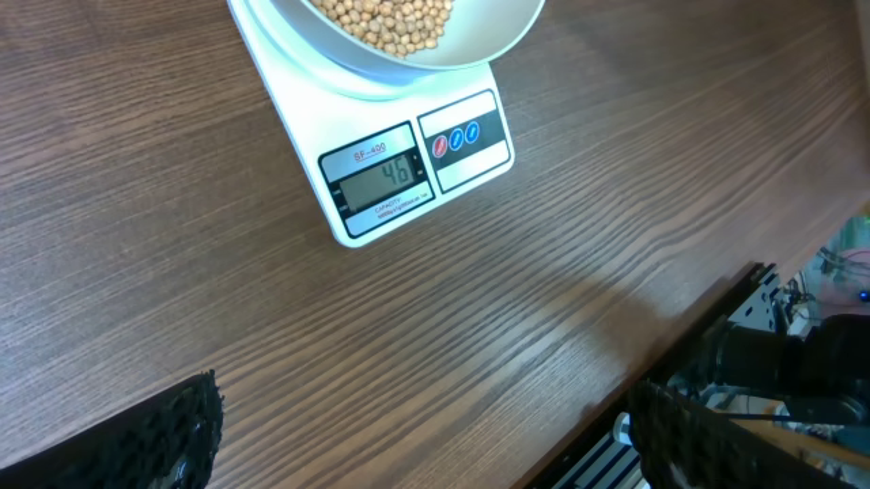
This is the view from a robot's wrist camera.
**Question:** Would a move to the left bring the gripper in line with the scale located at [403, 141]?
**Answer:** yep

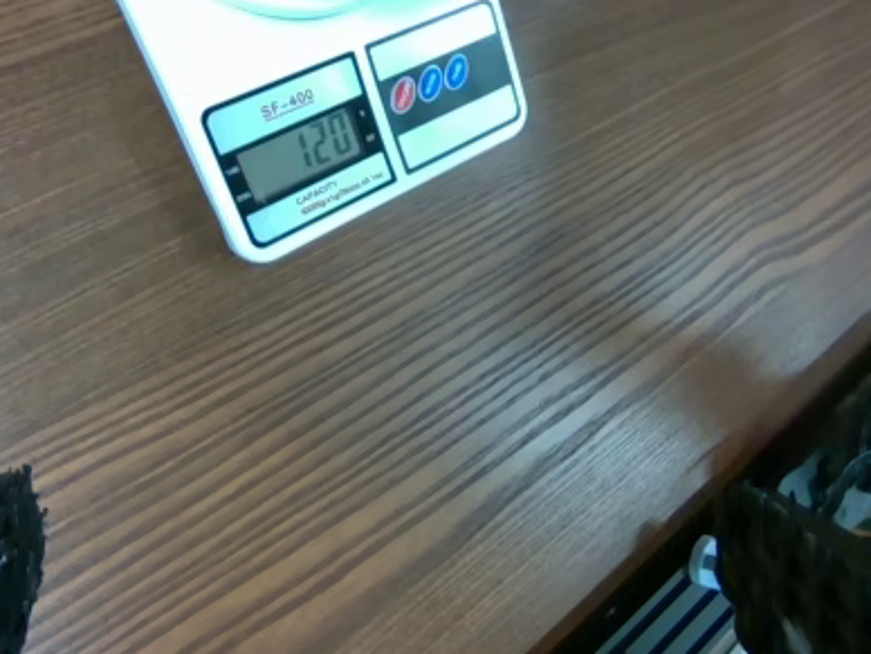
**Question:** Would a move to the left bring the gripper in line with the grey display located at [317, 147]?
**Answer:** yep

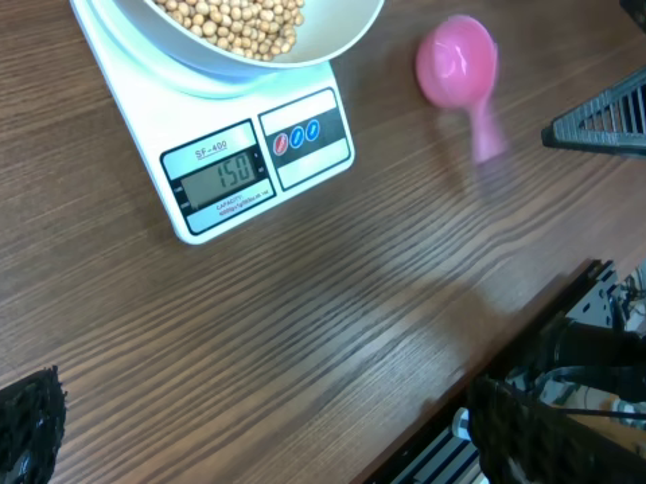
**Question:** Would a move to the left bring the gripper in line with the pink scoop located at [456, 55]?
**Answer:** nope

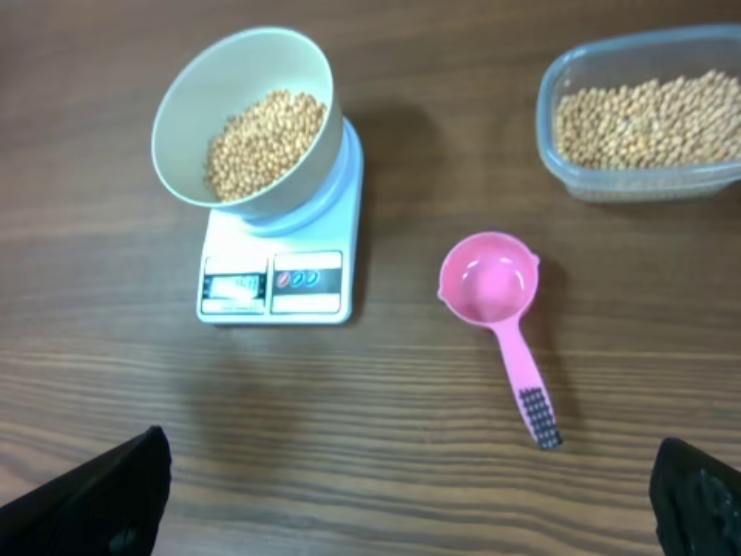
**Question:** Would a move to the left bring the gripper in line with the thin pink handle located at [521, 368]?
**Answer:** nope

